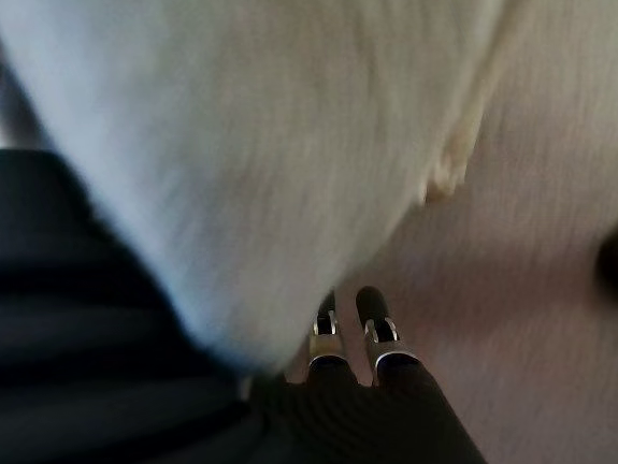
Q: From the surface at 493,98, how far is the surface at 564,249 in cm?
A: 14.4 cm.
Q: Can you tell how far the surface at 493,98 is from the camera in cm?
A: 31.3 cm.
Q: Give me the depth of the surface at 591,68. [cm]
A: 29.7 cm.
